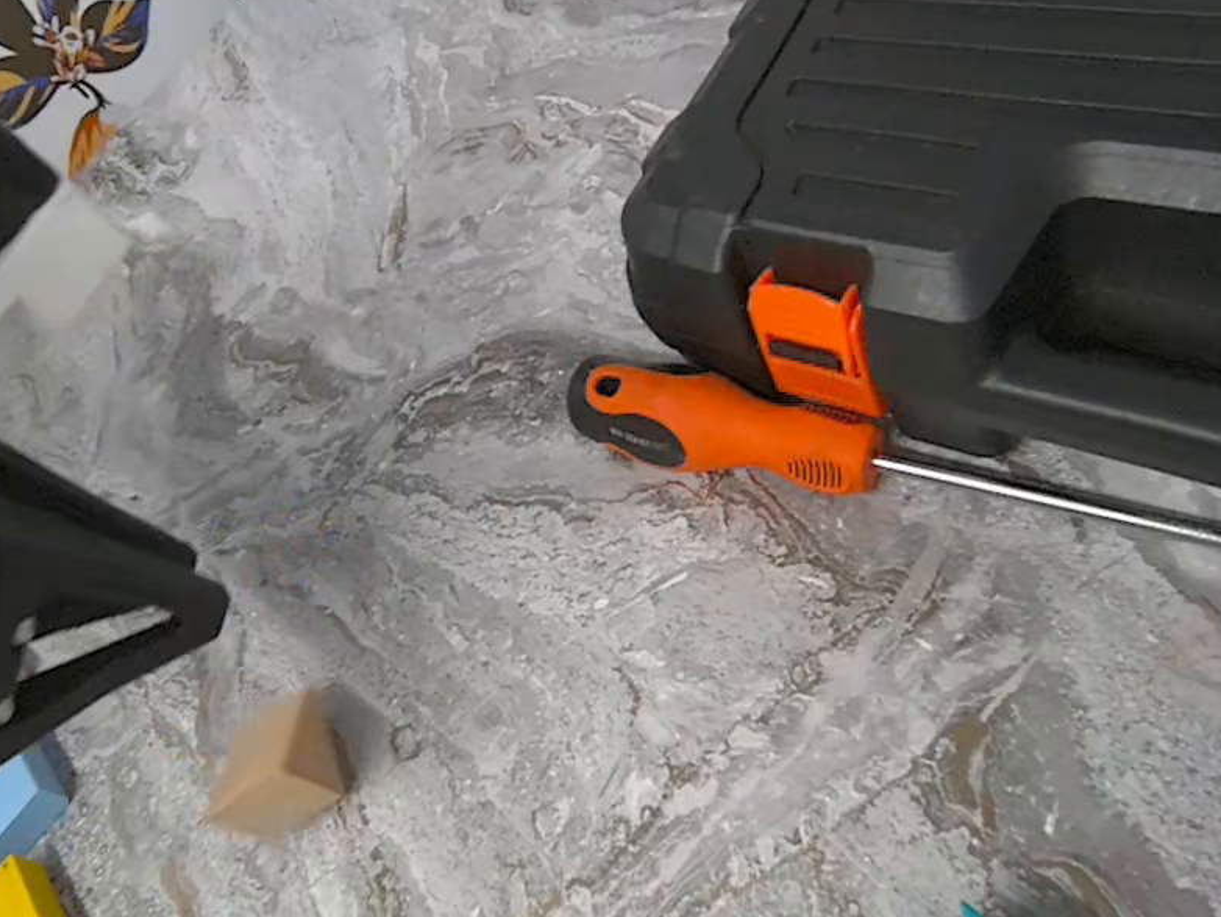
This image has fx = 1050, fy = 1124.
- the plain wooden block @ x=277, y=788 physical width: 0.043 meters
